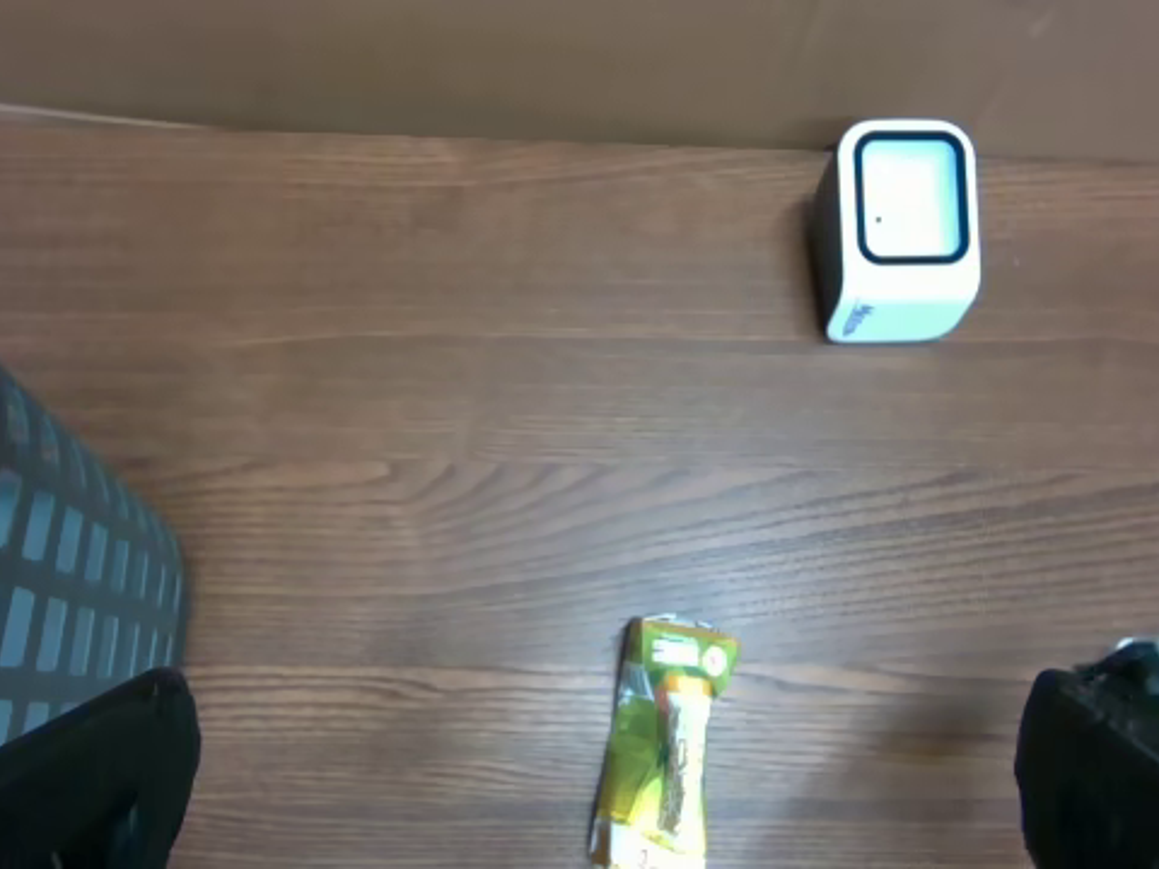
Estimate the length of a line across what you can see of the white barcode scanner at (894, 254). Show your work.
True span ≈ 14.0 cm
Endpoints: (894, 119), (894, 341)
Apparent span = 341 − 119 = 222 px
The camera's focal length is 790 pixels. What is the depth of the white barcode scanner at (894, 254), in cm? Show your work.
Distance from the camera = focal length × true span ÷ apparent span = 790 × 14.0 ÷ 222 = 49.8 cm
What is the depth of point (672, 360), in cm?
52.3
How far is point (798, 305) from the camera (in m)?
0.54
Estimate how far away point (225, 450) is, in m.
0.48
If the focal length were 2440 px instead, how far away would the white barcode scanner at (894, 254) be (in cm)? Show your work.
Distance from the camera = focal length × true span ÷ apparent span = 2440 × 14.0 ÷ 222 = 153.9 cm
